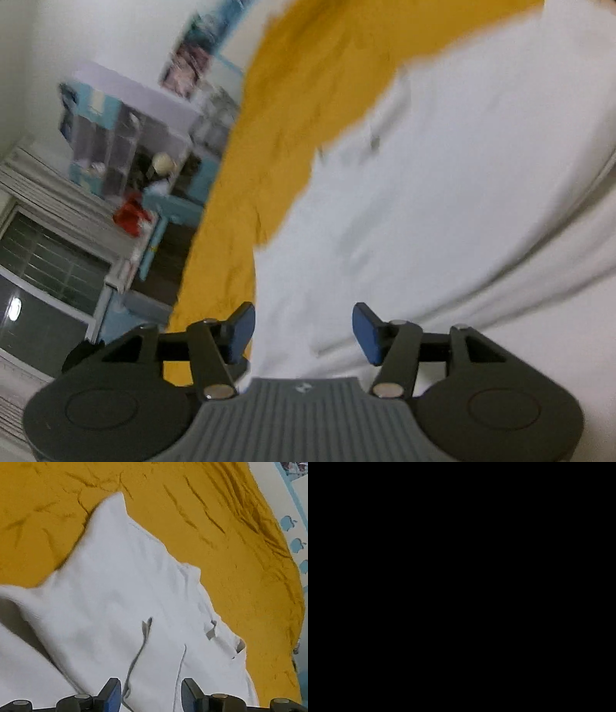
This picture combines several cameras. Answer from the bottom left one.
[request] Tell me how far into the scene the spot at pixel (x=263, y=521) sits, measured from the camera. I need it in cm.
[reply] 153.4 cm
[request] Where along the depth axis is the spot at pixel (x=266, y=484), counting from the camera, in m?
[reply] 1.824 m
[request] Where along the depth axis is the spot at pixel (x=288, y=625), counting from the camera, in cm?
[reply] 148.0 cm
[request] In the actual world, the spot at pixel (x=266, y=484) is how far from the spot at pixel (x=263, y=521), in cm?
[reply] 48.1 cm
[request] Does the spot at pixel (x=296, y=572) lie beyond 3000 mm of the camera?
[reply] no
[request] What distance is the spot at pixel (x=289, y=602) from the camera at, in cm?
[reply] 156.9 cm
